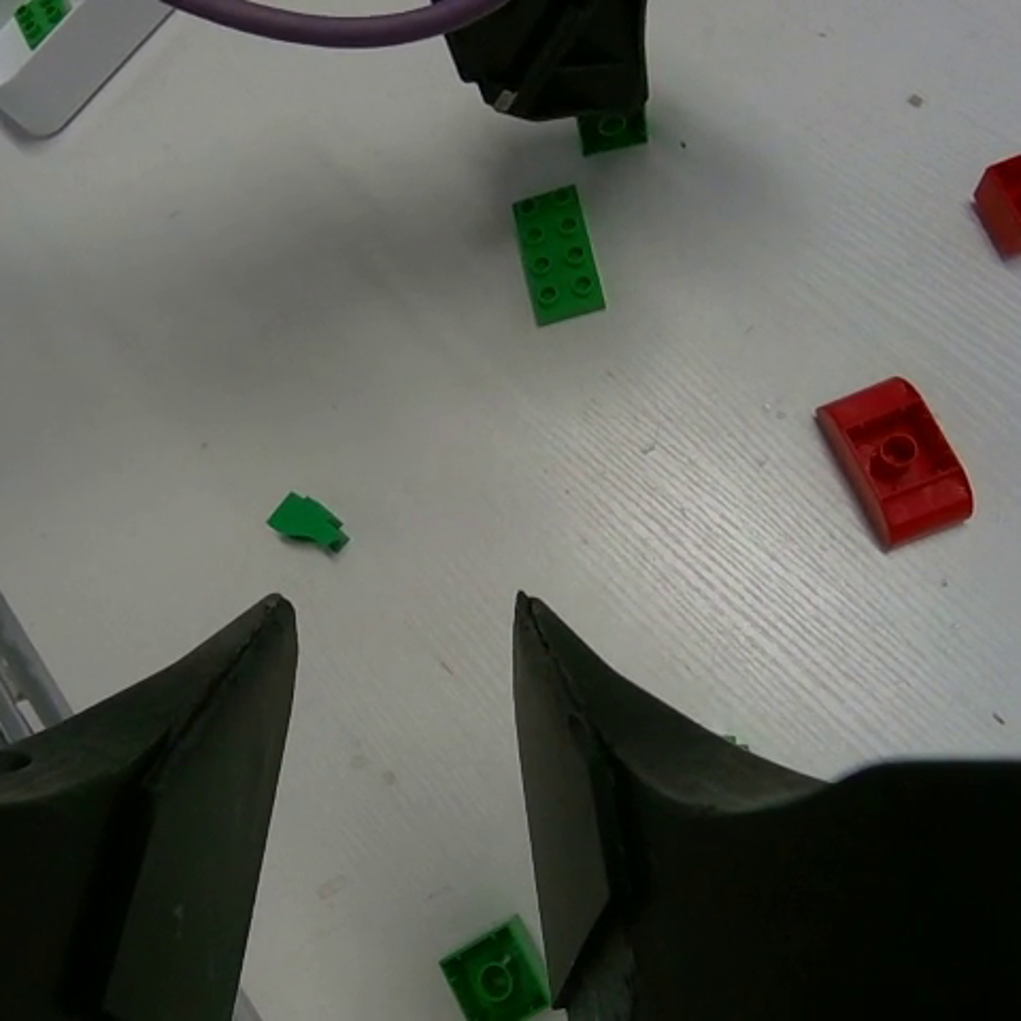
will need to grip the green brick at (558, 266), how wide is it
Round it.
3 cm

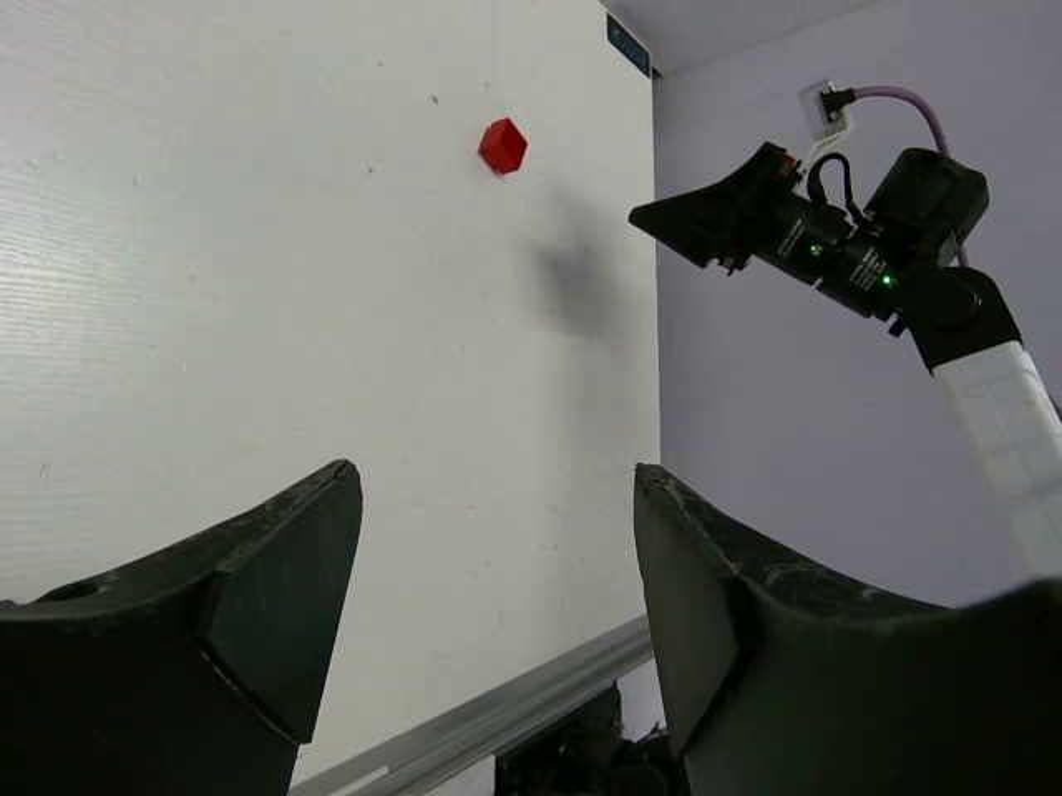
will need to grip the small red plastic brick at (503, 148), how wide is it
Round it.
4 cm

